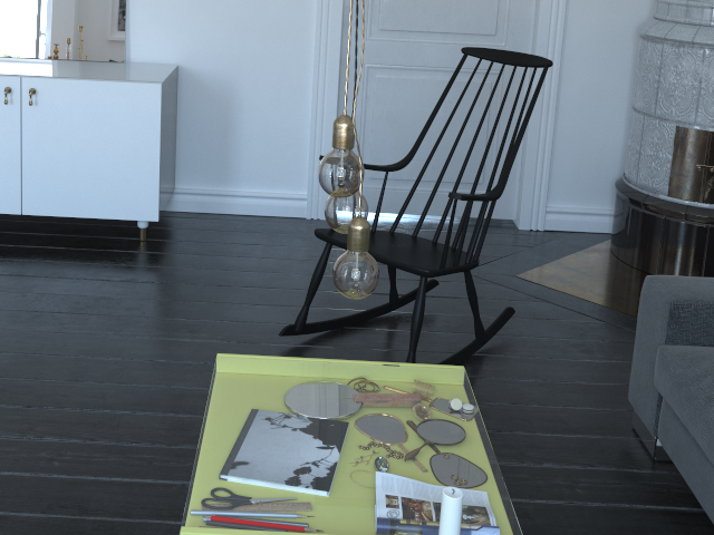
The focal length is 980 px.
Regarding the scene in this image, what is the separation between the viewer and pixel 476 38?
4.67 m

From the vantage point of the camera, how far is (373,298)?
12.9 ft

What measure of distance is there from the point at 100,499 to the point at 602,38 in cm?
323

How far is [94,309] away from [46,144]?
2.98ft

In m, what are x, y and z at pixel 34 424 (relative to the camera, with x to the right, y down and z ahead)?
(-0.92, 0.44, 2.85)

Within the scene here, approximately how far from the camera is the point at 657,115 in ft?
14.0

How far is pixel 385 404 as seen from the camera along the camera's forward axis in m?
10.8

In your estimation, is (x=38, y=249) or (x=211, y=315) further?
(x=38, y=249)

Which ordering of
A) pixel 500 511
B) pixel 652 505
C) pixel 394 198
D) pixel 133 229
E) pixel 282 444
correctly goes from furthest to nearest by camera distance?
pixel 500 511, pixel 282 444, pixel 394 198, pixel 133 229, pixel 652 505

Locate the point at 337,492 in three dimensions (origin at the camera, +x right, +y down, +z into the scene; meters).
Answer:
(-0.21, 2.24, 10.48)

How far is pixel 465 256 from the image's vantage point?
3.44 meters

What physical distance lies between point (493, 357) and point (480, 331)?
0.10m

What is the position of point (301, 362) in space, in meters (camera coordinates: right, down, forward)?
(-0.57, 0.95, 10.22)

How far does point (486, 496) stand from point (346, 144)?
10.0m

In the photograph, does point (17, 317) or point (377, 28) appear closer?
point (17, 317)

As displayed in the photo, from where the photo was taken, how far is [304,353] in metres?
3.42

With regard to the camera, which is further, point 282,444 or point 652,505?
point 282,444

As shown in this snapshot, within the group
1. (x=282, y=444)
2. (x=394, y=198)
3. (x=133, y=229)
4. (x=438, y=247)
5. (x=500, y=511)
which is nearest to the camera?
(x=438, y=247)

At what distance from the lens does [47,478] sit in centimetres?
261

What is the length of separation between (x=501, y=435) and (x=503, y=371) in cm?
43

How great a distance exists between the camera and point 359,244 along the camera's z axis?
1.55 metres

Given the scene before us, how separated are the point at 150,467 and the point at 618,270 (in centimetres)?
249

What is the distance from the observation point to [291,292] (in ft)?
12.9
